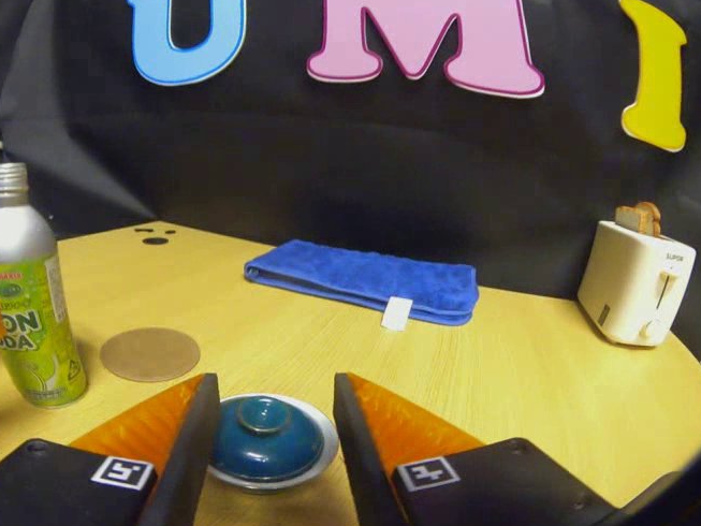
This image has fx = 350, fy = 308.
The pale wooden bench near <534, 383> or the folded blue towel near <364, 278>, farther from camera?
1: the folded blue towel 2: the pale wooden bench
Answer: 1
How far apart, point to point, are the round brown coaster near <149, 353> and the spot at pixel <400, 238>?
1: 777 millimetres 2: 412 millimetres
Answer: 2
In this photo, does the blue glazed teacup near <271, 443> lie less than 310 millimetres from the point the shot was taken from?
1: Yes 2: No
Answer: 1
